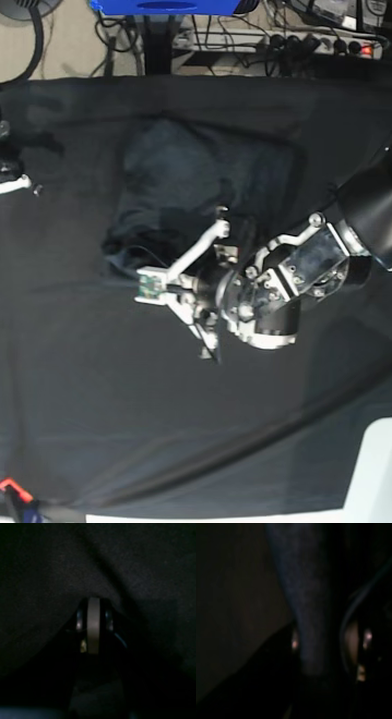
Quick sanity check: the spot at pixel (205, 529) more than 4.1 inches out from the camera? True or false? true
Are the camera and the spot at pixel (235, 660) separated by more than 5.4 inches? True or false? true
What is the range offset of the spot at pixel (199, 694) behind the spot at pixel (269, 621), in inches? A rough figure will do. 2 inches
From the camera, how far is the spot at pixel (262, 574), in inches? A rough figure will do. 6 inches
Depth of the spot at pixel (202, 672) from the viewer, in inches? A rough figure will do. 8 inches
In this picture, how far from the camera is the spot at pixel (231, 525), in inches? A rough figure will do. 6 inches
